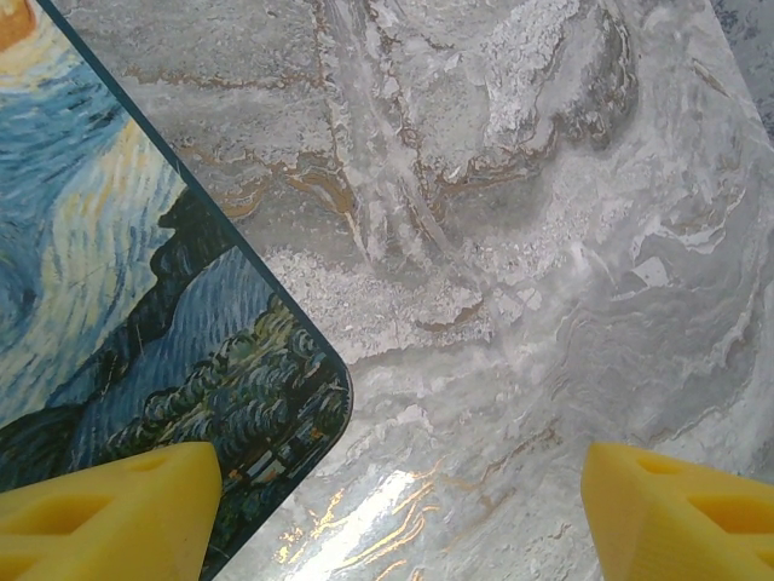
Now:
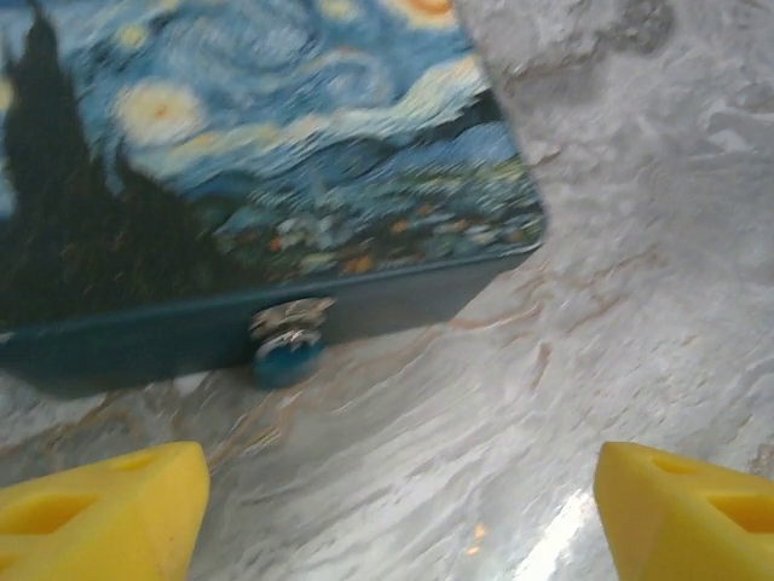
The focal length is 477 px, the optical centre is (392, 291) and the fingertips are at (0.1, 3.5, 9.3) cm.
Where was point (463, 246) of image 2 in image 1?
out of view
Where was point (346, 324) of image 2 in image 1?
out of view
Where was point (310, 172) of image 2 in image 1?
out of view
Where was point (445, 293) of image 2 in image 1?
out of view
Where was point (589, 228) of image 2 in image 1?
[494, 407]
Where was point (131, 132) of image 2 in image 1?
out of view
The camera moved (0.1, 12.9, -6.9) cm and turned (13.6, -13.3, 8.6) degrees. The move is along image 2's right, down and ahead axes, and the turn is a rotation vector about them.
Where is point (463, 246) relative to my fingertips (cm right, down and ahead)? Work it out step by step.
In image 1: out of view, so can't triangulate
Estimated depth ≈ 14.3 cm
Right of the camera = (x - centre x) × depth / focal length = (463 - 392) × 14.3 / 477 = 2.1 cm
Down from the camera = (y - centre y) × depth / focal length = (246 - 291) × 14.3 / 477 = -1.3 cm
Offset = (right, down, depth) - fingertips = (2.1, -1.3, 14.3) - (0.1, 3.5, 9.3) = (2.0, -4.8, 5.0) cm
Between the fingers? no
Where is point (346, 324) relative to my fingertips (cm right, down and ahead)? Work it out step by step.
In image 1: out of view, so can't triangulate
Estimated depth ≈ 17.0 cm
Right of the camera = (x - centre x) × depth / focal length = (346 - 392) × 17.0 / 477 = -1.6 cm
Down from the camera = (y - centre y) × depth / focal length = (324 - 291) × 17.0 / 477 = 1.2 cm
Offset = (right, down, depth) - fingertips = (-1.6, 1.2, 17.0) - (0.1, 3.5, 9.3) = (-1.7, -2.3, 7.7) cm
Between the fingers? no
